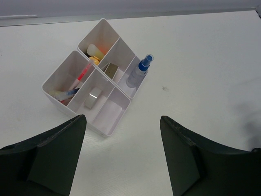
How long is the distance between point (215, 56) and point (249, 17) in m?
0.33

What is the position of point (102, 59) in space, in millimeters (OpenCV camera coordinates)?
(-52, -82, 318)

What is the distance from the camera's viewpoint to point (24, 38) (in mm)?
404

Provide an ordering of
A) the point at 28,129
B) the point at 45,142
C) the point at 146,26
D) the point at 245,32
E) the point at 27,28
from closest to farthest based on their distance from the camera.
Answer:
the point at 45,142
the point at 28,129
the point at 27,28
the point at 146,26
the point at 245,32

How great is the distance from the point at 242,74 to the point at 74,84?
0.59 m

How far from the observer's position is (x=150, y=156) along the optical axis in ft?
1.32

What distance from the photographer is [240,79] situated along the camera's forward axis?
56.9cm

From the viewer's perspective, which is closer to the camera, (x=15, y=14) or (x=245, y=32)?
(x=15, y=14)

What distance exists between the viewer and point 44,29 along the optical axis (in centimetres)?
42.6

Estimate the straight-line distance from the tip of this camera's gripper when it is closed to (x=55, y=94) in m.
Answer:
0.17

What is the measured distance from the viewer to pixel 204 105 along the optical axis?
0.49 meters

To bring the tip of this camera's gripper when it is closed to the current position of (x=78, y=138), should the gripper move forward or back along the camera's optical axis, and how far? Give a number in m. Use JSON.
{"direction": "back", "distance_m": 0.021}

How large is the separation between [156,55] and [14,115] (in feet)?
1.35

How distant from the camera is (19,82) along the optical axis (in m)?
0.37

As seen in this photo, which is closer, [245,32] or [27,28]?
[27,28]

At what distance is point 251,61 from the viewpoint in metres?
0.61

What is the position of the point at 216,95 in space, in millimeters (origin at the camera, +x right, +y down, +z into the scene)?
(288, -17, 518)

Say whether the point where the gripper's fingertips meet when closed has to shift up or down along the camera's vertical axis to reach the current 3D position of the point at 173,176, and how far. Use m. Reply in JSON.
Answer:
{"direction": "down", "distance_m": 0.034}

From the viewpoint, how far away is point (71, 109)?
0.31 meters

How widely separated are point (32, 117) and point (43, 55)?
159 mm

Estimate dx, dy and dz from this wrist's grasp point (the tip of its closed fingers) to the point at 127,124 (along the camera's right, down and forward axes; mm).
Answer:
(2, 45, 262)

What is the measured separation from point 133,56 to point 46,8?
28.4cm

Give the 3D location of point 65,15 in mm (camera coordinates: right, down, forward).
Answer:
(-186, -250, 461)

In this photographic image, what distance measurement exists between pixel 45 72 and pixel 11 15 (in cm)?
18.5

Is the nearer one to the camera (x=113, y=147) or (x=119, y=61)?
(x=113, y=147)

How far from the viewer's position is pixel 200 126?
18.43 inches

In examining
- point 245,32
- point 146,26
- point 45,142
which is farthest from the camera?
point 245,32
